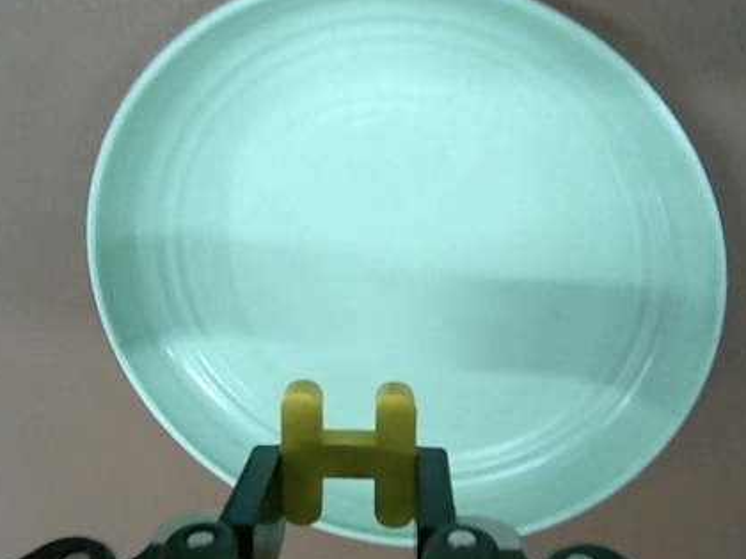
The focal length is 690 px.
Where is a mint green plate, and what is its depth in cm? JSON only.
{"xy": [379, 176], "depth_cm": 22.0}
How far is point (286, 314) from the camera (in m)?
0.25
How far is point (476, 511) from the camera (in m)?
0.25
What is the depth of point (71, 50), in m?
0.23
